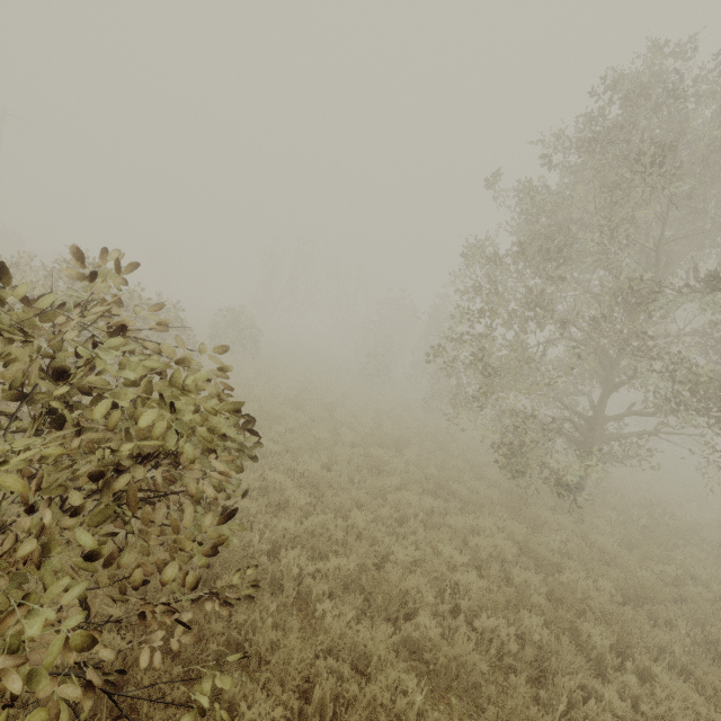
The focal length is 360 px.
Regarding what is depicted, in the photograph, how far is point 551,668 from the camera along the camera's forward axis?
4750 millimetres

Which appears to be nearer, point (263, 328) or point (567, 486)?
point (567, 486)

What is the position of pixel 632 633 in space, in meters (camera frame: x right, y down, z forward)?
(4.12, 4.14, 5.46)

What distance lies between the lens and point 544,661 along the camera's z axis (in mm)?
5066

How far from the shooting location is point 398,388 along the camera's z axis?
24.2 metres

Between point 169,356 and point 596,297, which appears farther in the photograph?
point 596,297

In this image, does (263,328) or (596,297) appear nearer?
(596,297)

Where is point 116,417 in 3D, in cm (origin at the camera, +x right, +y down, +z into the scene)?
(-168, 39, 248)

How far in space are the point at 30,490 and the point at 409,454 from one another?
9.42 metres

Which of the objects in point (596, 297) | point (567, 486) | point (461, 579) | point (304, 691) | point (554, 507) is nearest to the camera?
point (304, 691)

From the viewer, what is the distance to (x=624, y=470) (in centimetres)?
1555

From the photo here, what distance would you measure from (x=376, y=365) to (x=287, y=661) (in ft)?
63.0

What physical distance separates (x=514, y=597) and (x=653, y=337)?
5.84 metres

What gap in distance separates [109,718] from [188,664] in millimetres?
750

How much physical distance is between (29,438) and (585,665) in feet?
21.7

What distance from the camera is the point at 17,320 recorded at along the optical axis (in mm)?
2480

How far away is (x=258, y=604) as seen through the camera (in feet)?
14.7

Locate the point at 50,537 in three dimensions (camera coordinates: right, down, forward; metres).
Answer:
(-1.80, 1.03, 2.09)

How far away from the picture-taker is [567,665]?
15.4 ft

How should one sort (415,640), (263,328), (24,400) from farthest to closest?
(263,328), (415,640), (24,400)

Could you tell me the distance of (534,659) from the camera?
15.4 feet

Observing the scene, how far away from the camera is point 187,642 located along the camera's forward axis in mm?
3391
